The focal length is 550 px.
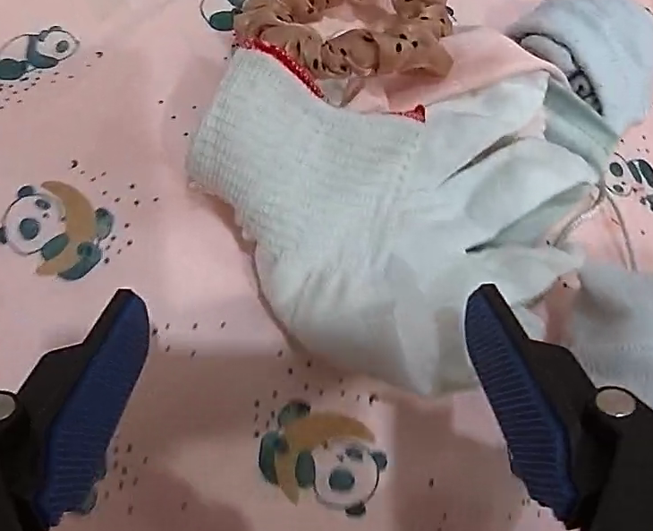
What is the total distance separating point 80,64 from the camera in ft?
0.551

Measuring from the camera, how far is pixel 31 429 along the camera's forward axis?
75 millimetres

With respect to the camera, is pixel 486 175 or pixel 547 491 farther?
pixel 486 175

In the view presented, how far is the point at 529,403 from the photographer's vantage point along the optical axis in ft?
0.285

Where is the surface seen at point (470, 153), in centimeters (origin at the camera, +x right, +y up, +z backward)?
(4.4, 3.3, -16.1)

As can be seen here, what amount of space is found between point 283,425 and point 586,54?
0.518 ft

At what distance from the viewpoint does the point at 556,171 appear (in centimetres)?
16.1

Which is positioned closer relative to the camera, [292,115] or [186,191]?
[292,115]

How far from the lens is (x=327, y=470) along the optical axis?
0.145m

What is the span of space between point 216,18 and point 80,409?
0.153 metres

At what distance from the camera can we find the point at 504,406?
0.097 meters

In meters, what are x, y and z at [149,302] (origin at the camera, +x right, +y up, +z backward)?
(-0.049, -0.012, -0.150)

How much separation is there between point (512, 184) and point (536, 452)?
0.319 feet

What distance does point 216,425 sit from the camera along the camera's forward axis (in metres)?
0.143

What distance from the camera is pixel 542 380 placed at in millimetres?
88

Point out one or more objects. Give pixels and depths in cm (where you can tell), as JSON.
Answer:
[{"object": "brown scrunchie", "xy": [349, 21]}, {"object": "white glove", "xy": [342, 209], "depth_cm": 14.3}]

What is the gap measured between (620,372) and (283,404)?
90 mm

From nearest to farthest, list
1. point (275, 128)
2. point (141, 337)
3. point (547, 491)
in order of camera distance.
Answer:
1. point (547, 491)
2. point (141, 337)
3. point (275, 128)
